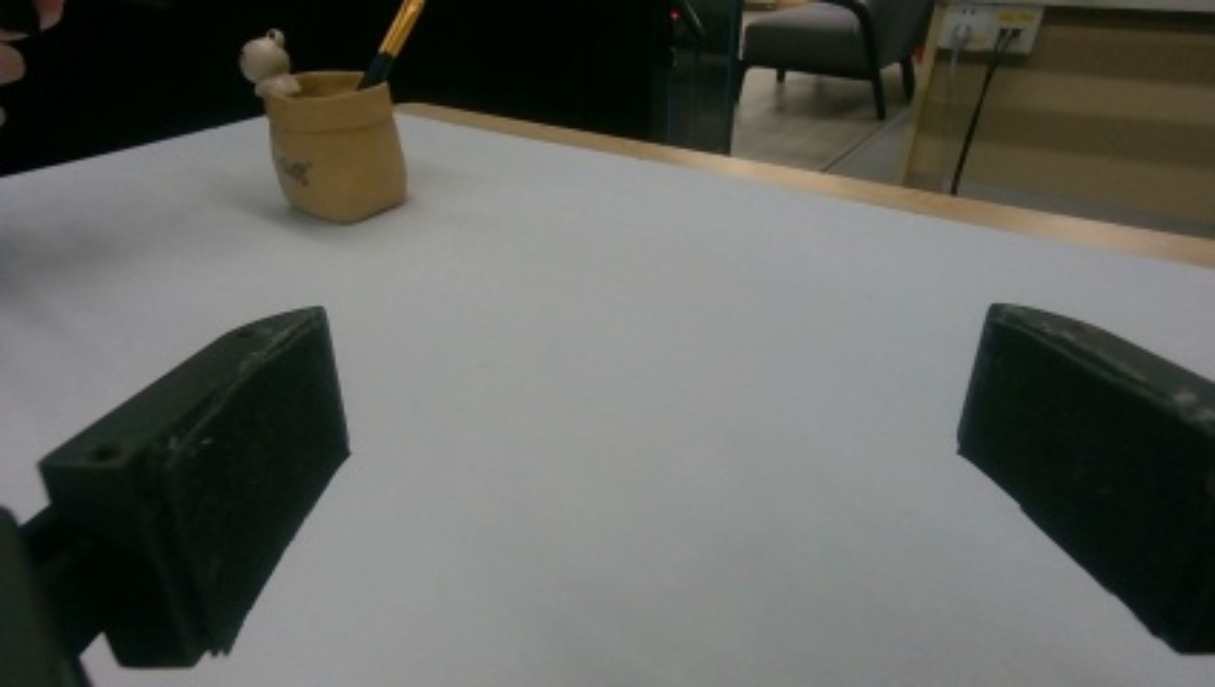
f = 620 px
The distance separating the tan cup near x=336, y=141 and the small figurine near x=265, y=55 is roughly 63 mm.
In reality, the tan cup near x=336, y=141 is 77 mm wide.
